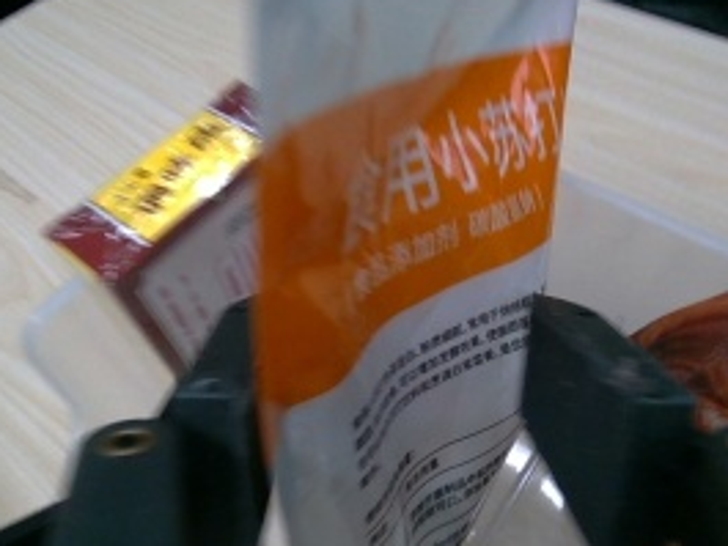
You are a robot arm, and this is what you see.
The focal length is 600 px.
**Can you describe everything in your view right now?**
My dark gripper fingers are on either side of an upright white and orange packet with Chinese writing on it. Behind it on the left is a dark red box with a yellow label, and a reddish-brown object is partly visible at the right edge. A translucent plastic container sits beneath them on a light wood-grain surface.

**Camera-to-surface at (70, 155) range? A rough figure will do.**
About 323 mm.

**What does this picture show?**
It shows a white and orange packet with Chinese text between two dark gripper fingers, above a translucent container and a light wood-grain surface.

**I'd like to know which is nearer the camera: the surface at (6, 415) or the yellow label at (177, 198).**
The yellow label at (177, 198).

